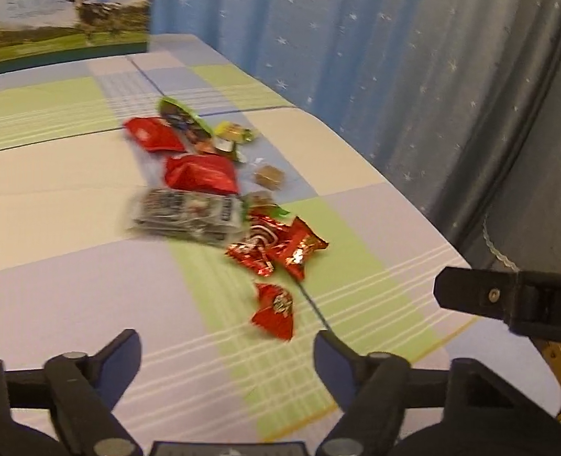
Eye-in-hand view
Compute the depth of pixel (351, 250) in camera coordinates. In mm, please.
around 312 mm
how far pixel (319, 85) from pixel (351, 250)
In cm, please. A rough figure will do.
around 72 cm
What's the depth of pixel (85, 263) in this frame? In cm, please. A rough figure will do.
around 24 cm
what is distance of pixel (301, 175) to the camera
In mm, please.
around 382 mm
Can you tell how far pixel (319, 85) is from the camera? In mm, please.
around 927 mm
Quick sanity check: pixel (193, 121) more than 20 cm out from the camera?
yes
